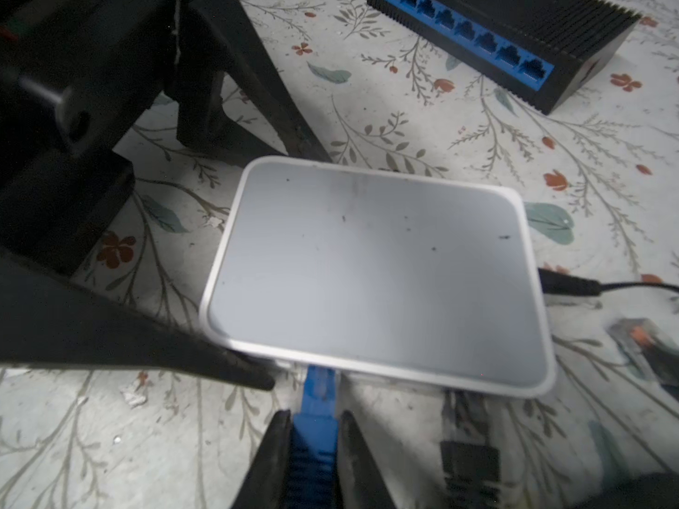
Query: If the photo is revealed on screen with a downward wipe, which of the blue plug at (317, 413) or the switch at (377, 271) shows up first?
Result: the switch
Query: If this photo were flipped upside down, would the switch at (377, 271) appear below the blue plug at (317, 413)?
Result: yes
